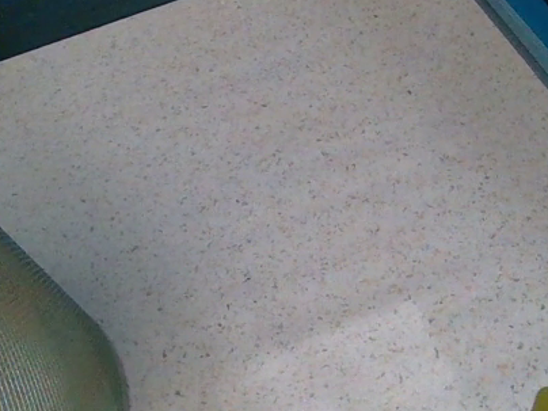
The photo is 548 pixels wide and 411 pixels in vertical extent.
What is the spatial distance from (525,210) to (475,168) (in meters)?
0.053

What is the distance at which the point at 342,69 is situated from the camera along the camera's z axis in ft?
1.710

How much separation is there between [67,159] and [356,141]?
273mm

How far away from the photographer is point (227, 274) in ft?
1.409

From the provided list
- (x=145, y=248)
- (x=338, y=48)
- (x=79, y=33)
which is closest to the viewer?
(x=145, y=248)

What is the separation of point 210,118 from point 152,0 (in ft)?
0.583

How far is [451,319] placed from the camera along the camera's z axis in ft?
1.295

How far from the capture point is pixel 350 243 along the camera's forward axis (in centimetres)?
43.2

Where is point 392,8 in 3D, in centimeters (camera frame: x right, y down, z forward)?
(12.2, -20.2, 55.4)

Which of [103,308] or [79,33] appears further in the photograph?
[79,33]

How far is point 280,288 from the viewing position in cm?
41.9

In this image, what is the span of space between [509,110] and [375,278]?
0.202 meters

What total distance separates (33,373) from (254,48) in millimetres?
392

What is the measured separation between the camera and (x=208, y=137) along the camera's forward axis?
0.498 metres

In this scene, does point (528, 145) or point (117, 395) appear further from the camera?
point (528, 145)

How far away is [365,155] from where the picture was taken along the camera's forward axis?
1.548 ft

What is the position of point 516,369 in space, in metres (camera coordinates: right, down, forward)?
(0.170, 0.115, 0.374)

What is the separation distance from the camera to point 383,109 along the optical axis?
0.494m

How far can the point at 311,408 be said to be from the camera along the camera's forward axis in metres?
0.373

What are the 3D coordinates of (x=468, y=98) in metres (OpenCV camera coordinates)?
(0.177, -0.097, 0.490)

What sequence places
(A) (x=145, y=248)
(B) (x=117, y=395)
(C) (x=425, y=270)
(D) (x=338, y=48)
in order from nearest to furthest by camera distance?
(B) (x=117, y=395), (C) (x=425, y=270), (A) (x=145, y=248), (D) (x=338, y=48)

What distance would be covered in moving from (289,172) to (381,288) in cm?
13.0

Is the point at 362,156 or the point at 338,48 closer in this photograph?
the point at 362,156
